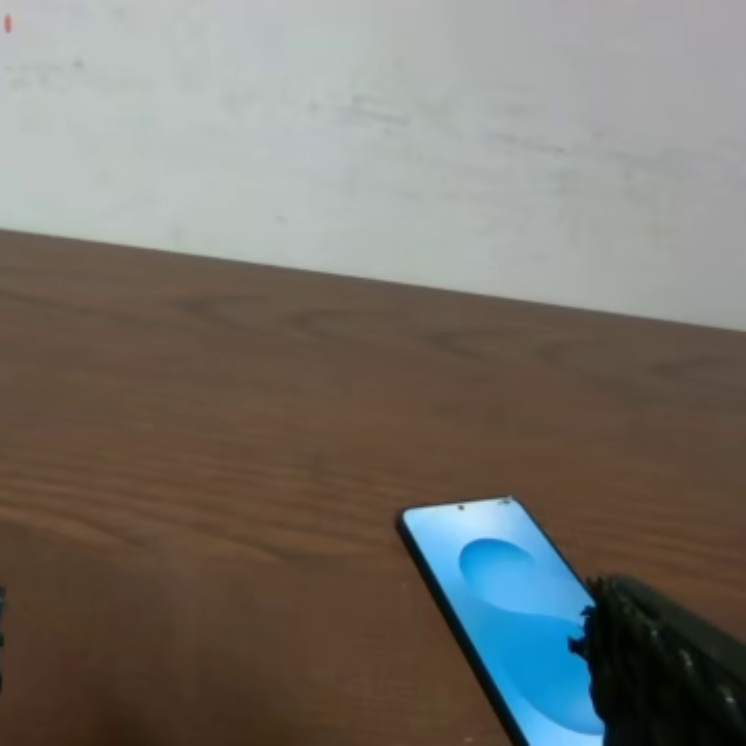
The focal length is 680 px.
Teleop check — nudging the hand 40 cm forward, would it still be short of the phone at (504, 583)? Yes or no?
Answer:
no
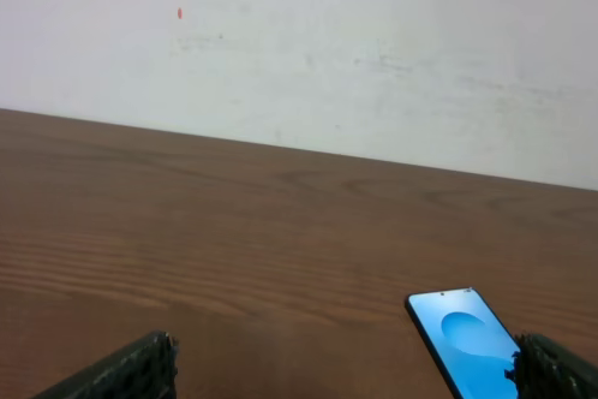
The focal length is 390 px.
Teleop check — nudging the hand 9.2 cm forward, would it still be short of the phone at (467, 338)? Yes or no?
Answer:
yes
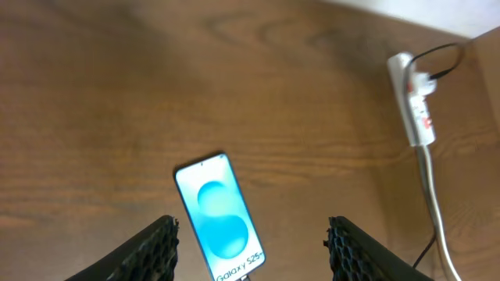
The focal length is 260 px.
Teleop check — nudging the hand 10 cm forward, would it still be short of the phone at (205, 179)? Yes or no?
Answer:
yes
